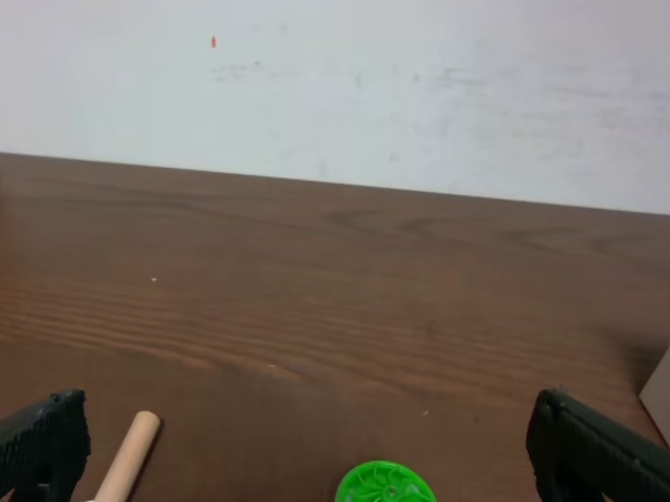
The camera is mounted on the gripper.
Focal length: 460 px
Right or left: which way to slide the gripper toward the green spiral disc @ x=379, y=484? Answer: Right
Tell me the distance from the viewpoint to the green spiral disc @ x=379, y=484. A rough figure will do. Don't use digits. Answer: Two hundred thirty-three millimetres
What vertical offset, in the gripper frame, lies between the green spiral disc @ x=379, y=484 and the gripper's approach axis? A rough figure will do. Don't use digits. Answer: Down by one hundred thirty-six millimetres
